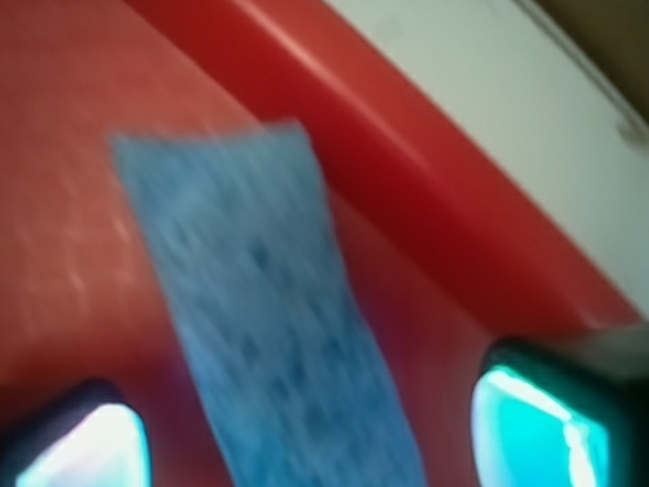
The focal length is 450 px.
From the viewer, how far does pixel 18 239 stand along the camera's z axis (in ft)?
0.277

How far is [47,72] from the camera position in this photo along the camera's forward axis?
0.086m

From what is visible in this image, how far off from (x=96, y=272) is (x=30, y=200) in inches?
0.74

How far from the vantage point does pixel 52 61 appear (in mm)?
86

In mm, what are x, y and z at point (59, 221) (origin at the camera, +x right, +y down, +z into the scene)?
(-52, -4, 86)

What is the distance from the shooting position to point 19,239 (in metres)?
0.085

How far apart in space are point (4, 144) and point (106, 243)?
2.8 cm

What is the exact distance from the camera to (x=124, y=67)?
0.088 m

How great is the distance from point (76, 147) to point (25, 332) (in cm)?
3.8

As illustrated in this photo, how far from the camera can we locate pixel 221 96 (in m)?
0.091

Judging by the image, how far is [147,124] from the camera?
0.290 feet

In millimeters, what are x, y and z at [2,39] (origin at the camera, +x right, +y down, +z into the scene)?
(-64, -41, 84)

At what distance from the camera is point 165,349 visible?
0.285 ft

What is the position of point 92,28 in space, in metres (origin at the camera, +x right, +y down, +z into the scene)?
(-0.046, -0.043, 0.087)

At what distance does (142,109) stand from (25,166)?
2.5cm

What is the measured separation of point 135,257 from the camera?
0.088m
